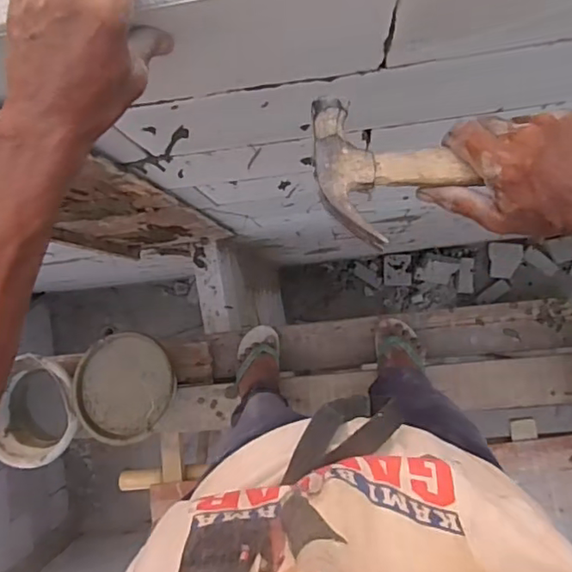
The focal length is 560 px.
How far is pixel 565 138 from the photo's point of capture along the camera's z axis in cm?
42.5

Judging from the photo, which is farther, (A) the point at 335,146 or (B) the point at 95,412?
(B) the point at 95,412

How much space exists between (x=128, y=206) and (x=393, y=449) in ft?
2.34

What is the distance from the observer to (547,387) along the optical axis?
1.32 m

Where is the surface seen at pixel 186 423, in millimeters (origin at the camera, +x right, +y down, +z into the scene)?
(-260, 353, 1455)

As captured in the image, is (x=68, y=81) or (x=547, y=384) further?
(x=547, y=384)

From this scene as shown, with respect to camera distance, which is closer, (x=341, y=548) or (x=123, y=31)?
(x=341, y=548)

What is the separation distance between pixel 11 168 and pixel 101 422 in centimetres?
106.0

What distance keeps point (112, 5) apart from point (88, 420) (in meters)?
1.12

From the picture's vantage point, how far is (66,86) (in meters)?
0.34

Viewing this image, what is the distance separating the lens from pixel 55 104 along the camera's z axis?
0.34 metres

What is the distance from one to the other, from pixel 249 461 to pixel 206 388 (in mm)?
931

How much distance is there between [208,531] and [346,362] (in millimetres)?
1070

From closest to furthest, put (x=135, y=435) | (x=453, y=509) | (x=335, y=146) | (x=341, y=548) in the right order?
(x=341, y=548), (x=453, y=509), (x=335, y=146), (x=135, y=435)

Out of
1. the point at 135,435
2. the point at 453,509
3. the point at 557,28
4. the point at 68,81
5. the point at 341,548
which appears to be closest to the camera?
the point at 341,548

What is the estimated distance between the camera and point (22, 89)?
350 millimetres

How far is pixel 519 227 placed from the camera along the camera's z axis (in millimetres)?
443

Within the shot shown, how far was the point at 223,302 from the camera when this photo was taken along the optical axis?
156.9 centimetres

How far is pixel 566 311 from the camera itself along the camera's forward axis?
52.29 inches

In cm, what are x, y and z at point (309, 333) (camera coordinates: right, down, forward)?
(5.5, 11.8, 143.7)

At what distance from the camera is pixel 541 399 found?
132.4 centimetres

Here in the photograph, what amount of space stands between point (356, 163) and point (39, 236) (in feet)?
0.81

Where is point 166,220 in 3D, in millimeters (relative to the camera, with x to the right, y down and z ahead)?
(-250, -136, 1155)
